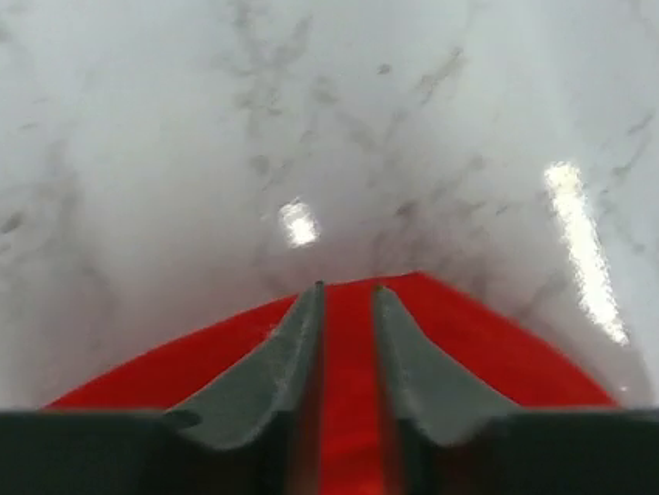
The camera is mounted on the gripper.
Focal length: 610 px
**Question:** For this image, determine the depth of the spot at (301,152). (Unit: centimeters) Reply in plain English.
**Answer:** The spot at (301,152) lies at roughly 37.5 centimetres from the camera.

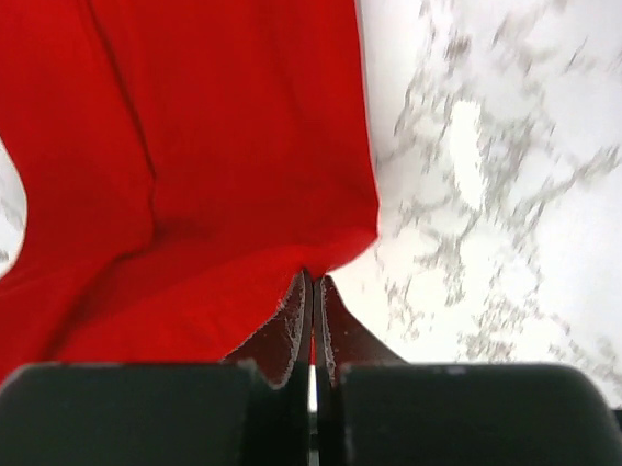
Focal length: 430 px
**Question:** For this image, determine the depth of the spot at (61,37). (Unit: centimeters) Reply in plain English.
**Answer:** The spot at (61,37) lies at roughly 24.6 centimetres from the camera.

